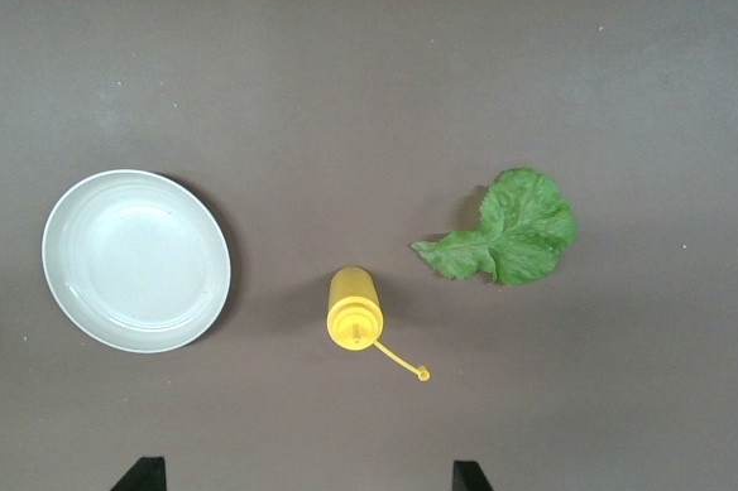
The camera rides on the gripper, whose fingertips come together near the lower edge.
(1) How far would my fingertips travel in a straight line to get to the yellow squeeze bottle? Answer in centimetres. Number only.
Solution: 23.9
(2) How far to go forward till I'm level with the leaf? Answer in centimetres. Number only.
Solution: 36.6
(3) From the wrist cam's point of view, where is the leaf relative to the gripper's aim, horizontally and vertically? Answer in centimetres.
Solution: right: 20.6, up: 8.7
